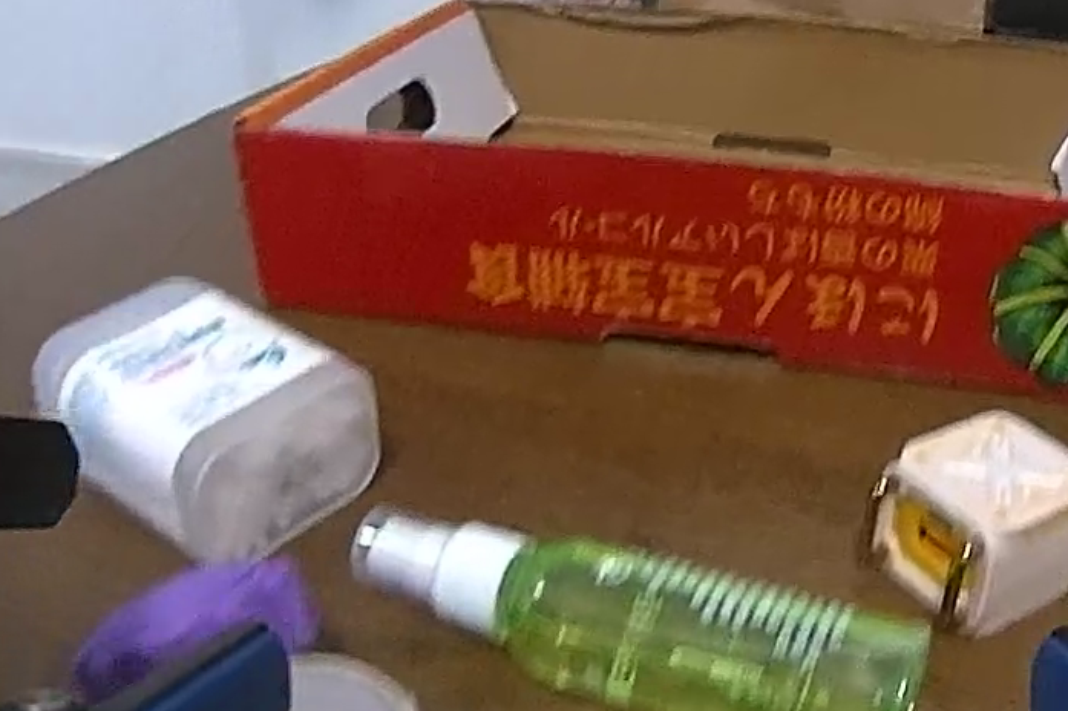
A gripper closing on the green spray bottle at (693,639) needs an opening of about 3.4 centimetres.
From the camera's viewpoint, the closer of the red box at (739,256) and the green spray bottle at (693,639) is the green spray bottle.
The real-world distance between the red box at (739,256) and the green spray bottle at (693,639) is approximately 16.3 centimetres.
